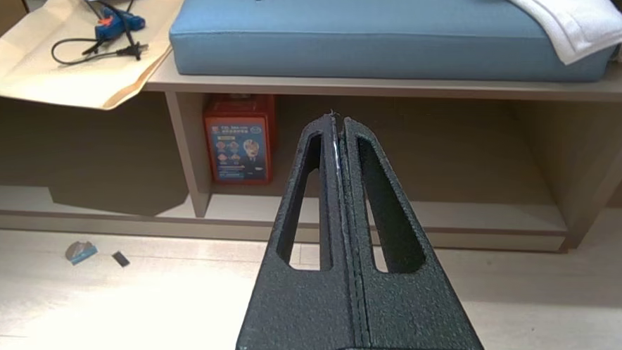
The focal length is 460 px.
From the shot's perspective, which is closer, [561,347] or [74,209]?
[561,347]

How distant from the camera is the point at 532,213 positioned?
982mm

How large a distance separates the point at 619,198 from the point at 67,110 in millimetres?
1400

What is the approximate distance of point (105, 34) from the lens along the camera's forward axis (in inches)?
31.31

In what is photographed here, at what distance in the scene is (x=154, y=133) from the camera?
1139 mm

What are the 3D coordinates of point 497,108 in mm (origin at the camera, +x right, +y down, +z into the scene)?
(492, -177, 1221)

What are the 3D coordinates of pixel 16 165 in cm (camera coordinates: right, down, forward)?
(-70.3, -2.4, 106.4)

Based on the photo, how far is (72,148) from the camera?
1.104 meters

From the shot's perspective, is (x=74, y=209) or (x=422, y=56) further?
(x=74, y=209)

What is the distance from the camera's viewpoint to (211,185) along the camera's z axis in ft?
3.301

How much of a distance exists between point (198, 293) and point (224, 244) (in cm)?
12.1

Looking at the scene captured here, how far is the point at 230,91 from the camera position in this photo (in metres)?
0.743

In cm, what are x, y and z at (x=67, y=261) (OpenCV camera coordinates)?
(-51.9, 18.4, 96.5)

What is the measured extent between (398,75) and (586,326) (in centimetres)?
60.8

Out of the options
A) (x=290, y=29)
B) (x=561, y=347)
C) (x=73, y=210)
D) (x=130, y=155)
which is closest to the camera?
(x=290, y=29)

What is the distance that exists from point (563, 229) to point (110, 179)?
0.982 meters

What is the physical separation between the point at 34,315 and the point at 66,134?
462mm

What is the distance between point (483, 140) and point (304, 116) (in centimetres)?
47.3

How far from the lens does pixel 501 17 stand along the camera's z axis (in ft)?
2.315

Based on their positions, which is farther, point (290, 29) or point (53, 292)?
point (53, 292)

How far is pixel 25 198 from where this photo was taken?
99.7 cm

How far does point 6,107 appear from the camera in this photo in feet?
3.971

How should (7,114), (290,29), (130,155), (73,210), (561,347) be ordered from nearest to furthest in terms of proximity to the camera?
(290,29)
(561,347)
(73,210)
(130,155)
(7,114)
